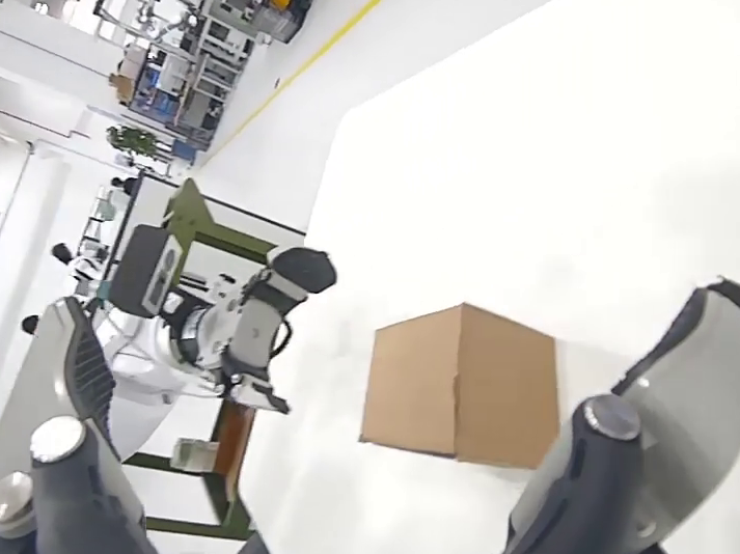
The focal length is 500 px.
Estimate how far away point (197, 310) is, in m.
0.451
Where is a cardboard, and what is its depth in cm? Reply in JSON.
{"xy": [460, 381], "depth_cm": 27.2}
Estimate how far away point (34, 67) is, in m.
4.241
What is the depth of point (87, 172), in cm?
553.1
